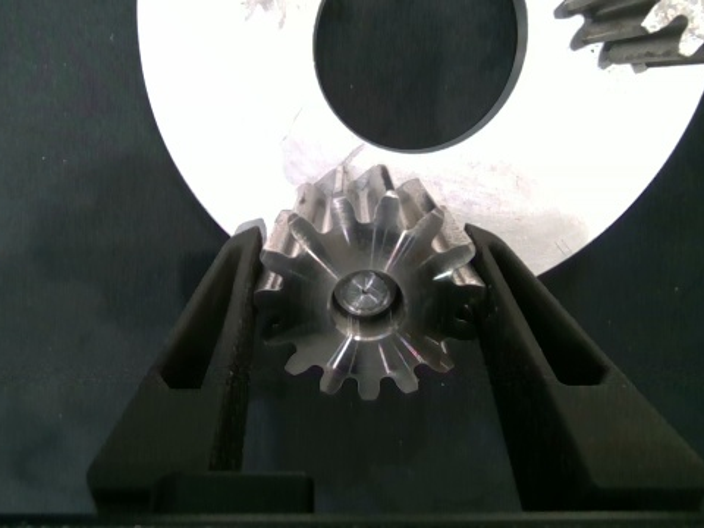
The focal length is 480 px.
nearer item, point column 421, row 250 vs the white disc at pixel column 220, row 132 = Point column 421, row 250.
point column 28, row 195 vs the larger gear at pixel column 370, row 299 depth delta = 3.0 centimeters.
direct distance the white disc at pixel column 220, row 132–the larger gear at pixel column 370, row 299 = 6.0 centimeters.
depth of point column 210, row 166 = 12.6 centimeters.
